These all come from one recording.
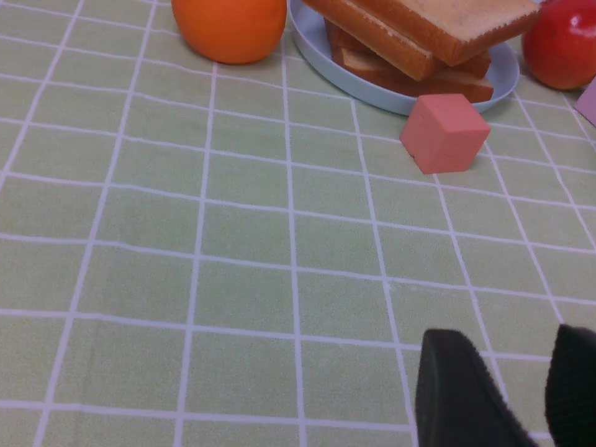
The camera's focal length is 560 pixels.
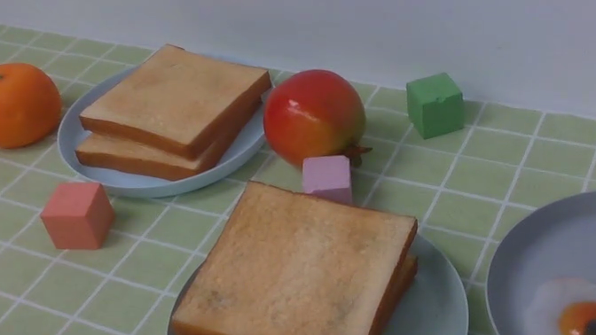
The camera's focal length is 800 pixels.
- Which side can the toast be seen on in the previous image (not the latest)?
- Right
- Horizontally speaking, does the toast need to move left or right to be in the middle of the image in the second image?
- Right
